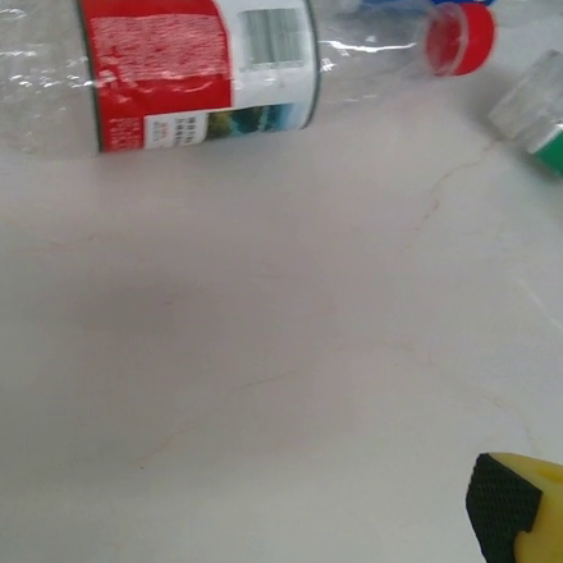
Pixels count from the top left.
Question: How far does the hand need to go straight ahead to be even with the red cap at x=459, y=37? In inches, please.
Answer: 7.4 in more.

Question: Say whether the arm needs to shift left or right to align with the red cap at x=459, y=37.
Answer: Right for the red cap at x=459, y=37.

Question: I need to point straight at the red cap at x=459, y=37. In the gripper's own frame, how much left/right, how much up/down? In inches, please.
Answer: Move the gripper 4.4 in right and 3.1 in up.

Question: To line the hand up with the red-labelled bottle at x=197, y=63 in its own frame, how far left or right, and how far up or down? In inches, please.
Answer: You'd move 0.3 in left and 2.7 in up.

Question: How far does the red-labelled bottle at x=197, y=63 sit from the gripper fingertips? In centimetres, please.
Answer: 15.0 cm from the fingertips.

